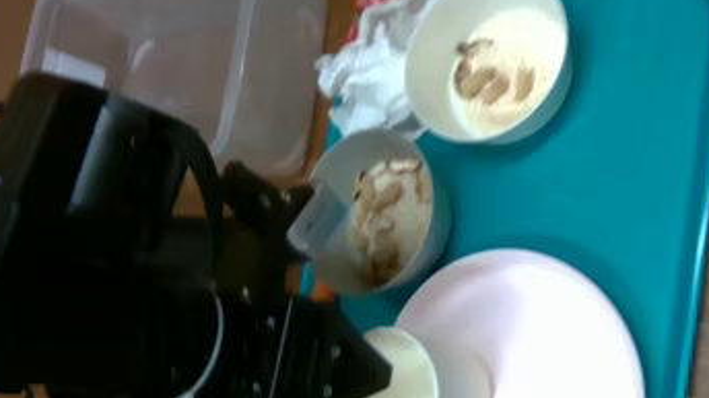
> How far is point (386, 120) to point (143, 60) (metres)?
Roughly 0.386 metres.
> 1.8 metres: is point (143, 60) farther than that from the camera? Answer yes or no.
No
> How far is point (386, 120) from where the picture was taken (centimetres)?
Around 50.2 centimetres.
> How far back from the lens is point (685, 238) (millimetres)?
It's 373 millimetres away.
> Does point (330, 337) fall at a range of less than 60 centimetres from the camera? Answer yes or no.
Yes
